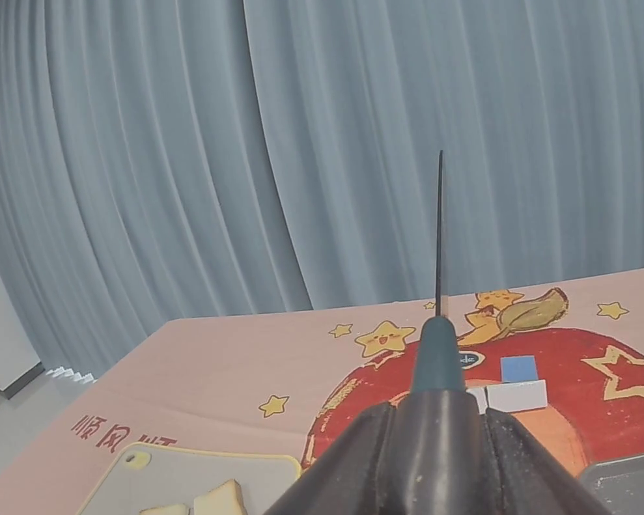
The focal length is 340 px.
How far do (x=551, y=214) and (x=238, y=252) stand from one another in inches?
41.12

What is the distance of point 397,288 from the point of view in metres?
1.100

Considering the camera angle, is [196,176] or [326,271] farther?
[196,176]

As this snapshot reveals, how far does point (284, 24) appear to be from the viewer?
90.5 cm

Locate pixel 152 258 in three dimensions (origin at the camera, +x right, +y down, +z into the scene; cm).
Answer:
(-74.6, 1.1, 150.5)

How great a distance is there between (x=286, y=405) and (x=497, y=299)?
12.71 inches

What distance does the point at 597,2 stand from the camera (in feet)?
1.644

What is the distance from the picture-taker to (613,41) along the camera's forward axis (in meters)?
0.527

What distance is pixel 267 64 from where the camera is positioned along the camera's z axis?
935 mm

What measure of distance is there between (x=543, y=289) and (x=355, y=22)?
2.826 ft

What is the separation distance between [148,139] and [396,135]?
3.133 feet

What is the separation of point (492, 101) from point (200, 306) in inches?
53.54

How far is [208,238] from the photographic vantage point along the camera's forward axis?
1.318 m

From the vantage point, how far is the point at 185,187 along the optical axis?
1270mm

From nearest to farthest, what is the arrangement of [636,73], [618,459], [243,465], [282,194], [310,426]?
1. [618,459]
2. [243,465]
3. [310,426]
4. [636,73]
5. [282,194]

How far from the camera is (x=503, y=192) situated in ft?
2.692

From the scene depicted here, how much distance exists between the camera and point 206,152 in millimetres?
1147

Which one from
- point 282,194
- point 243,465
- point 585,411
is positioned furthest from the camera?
point 282,194

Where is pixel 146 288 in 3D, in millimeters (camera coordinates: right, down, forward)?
(-829, 147, 1600)

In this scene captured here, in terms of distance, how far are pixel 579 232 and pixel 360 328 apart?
732 millimetres

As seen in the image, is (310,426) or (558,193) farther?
(558,193)

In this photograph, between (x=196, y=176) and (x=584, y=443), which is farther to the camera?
(x=196, y=176)

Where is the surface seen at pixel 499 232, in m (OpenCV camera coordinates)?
(0.497, -0.071, 0.871)
